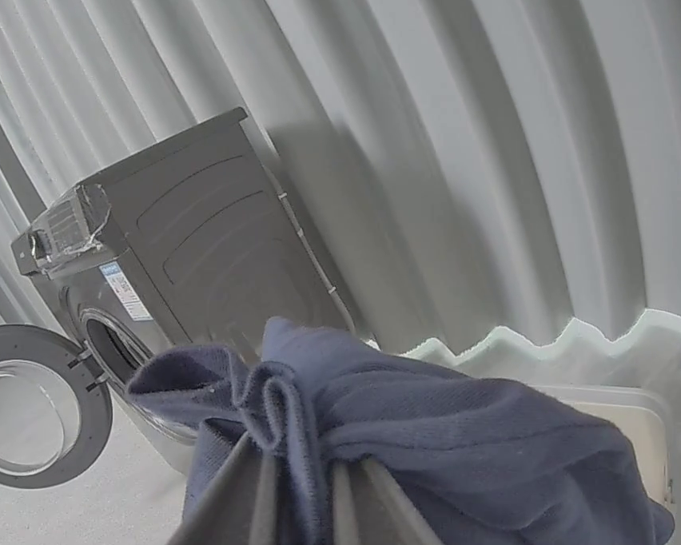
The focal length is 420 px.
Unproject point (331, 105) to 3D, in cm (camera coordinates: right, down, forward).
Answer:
(-1.7, -39.1, 92.3)

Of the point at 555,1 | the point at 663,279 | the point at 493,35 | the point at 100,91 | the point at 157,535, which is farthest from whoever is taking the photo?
the point at 100,91

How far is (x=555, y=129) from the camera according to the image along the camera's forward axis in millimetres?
732

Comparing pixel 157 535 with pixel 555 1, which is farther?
pixel 157 535

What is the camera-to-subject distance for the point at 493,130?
783 millimetres

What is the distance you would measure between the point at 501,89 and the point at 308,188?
51.2 centimetres

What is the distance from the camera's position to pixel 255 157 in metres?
0.84

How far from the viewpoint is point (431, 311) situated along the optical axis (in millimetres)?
1118

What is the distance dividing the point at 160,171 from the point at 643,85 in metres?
0.89

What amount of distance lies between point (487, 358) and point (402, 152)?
599 mm

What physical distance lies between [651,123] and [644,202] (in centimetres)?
17.7

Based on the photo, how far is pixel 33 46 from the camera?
3.981 ft

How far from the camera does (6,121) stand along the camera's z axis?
1447mm

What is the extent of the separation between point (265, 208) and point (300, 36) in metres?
0.40

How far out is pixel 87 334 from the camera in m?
0.89

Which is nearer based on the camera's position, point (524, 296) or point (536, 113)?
point (536, 113)

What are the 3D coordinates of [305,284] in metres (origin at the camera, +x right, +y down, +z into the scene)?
(-0.075, 0.026, 0.911)

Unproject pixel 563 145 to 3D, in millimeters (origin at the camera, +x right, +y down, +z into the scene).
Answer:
(439, -234, 738)

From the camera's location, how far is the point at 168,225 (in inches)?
25.75

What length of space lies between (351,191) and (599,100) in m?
0.60

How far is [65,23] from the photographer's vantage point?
3.447 ft

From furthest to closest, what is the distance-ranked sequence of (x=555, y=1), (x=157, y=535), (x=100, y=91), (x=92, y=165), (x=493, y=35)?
(x=92, y=165), (x=100, y=91), (x=157, y=535), (x=493, y=35), (x=555, y=1)

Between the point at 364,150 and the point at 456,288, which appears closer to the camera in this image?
the point at 364,150
